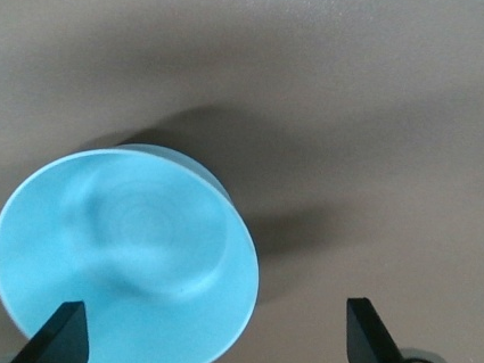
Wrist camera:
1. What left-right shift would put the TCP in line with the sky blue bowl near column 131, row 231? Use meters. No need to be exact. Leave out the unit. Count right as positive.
-0.05
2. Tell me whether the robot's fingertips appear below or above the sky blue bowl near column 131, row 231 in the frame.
below
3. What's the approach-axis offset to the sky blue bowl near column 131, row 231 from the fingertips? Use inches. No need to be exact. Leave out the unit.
3
